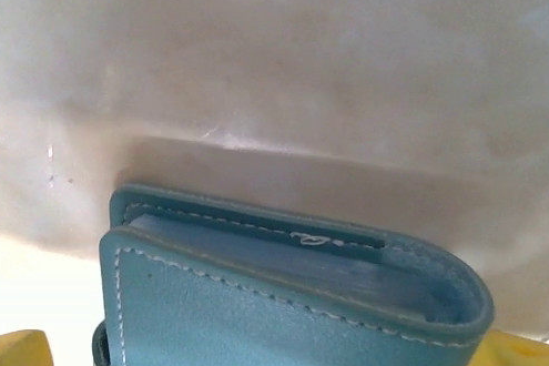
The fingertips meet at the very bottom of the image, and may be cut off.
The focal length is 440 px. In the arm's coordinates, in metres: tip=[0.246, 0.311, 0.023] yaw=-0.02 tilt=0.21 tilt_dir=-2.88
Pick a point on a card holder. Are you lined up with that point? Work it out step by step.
Card holder: pixel (261, 327)
Spot straight below the gripper: (252, 350)
Offset right in the picture ~ 0.003 m
Offset up in the picture ~ 0.016 m
Picture right, in the arm's axes = (cos(yaw), sin(yaw)) = (cos(-0.02), sin(-0.02)) = (1.000, -0.020)
Picture up, in the arm's axes = (-sin(yaw), cos(yaw)) = (0.020, 1.000)
Move = offset right * picture right + offset up * picture up = 0.003 * (1.000, -0.020) + 0.016 * (0.020, 1.000) = (0.003, 0.016) m
Target = tip + move = (0.246, 0.311) + (0.003, 0.016) = (0.249, 0.327) m
Length of the move = sqrt(0.003**2 + 0.016**2) = 0.016 m
Lined up (within 0.02 m)? 0.016 < 0.02, so yes
